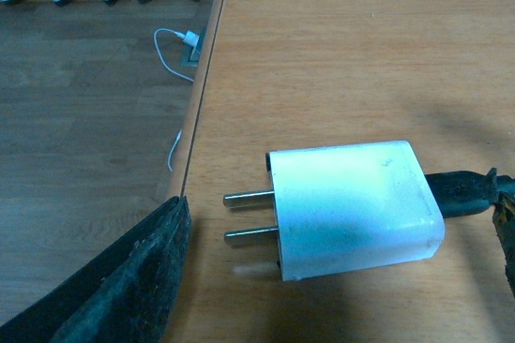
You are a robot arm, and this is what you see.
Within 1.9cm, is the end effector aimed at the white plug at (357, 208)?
Yes

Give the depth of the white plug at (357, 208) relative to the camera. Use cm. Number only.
10.8

